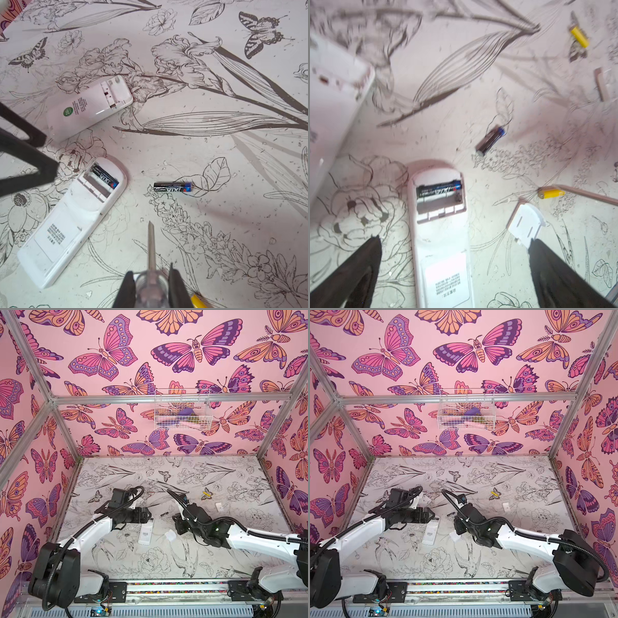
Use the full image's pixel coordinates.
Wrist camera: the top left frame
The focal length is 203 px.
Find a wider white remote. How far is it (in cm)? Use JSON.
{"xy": [86, 107], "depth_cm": 29.1}
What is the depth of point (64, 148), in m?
0.296
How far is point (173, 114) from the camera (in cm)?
27.6
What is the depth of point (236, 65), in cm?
28.6
